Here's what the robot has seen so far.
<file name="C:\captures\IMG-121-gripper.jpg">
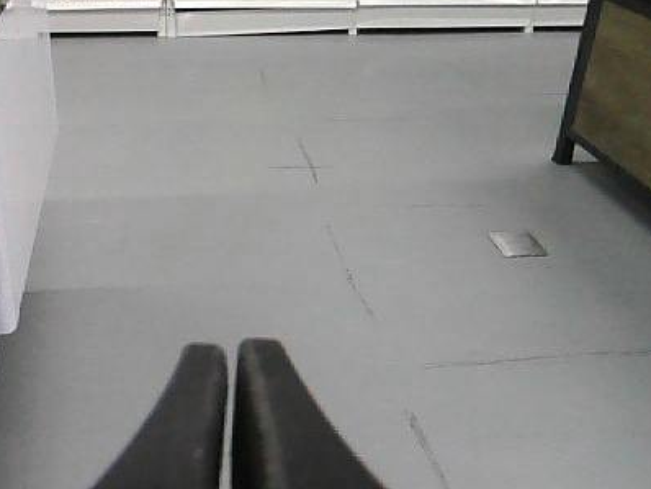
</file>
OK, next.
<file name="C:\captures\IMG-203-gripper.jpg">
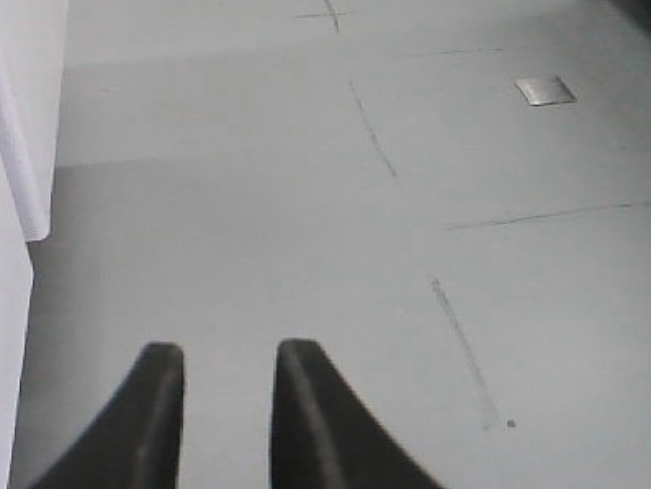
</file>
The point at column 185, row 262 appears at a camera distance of 156 cm.
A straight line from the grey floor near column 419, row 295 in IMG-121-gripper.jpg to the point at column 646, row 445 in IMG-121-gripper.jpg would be 55 cm long.
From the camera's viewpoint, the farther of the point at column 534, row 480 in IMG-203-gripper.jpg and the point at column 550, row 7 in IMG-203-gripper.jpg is the point at column 550, row 7 in IMG-203-gripper.jpg.
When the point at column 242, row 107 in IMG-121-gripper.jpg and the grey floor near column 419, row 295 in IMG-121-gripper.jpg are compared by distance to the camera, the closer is the grey floor near column 419, row 295 in IMG-121-gripper.jpg.
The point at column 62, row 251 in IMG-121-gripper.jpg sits 194 cm from the camera.
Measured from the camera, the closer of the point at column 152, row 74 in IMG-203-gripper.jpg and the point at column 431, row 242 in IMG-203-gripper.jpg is the point at column 431, row 242 in IMG-203-gripper.jpg.
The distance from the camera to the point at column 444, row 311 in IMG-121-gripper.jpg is 184 cm.
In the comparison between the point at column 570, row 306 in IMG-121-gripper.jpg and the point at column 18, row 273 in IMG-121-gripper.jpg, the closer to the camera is the point at column 18, row 273 in IMG-121-gripper.jpg.
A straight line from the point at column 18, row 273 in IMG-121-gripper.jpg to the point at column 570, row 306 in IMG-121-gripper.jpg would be 125 cm long.
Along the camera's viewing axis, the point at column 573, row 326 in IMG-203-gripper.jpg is 148 cm out.
